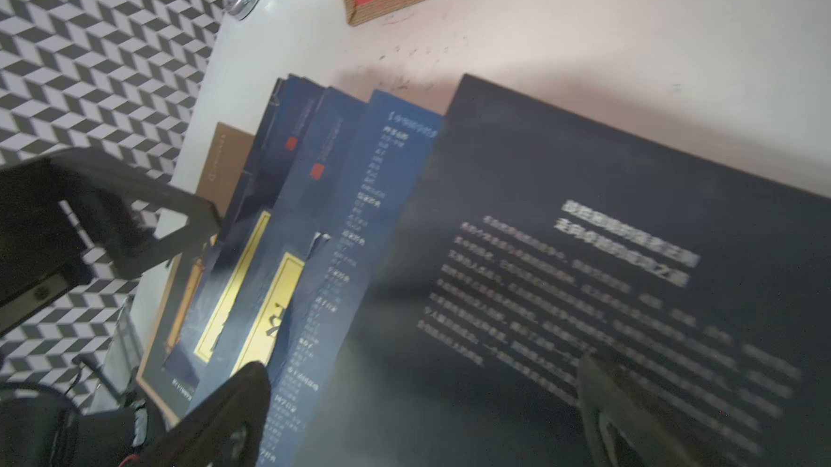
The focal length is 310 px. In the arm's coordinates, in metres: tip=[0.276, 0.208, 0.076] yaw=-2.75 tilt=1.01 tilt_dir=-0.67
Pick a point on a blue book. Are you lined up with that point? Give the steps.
Blue book: pixel (294, 233)
Going straight down, the gripper lands at: (433, 366)
Error right in the picture ≈ -0.066 m
Error up in the picture ≈ 0.051 m
Picture right, in the arm's axes = (cos(yaw), sin(yaw)) = (cos(-2.75), sin(-2.75)) = (-0.924, -0.382)
Picture up, in the arm's axes = (-sin(yaw), cos(yaw)) = (0.382, -0.924)
Move = error right · picture right + error up · picture up = -0.066 · (-0.924, -0.382) + 0.051 · (0.382, -0.924) = (0.080, -0.022) m
Target = tip + move = (0.276, 0.208) + (0.080, -0.022) = (0.356, 0.186) m
Length of the move = √(0.080² + (-0.022)²) = 0.083 m
Lined up (within 0.02 m)? 0.083 ≥ 0.02, so no
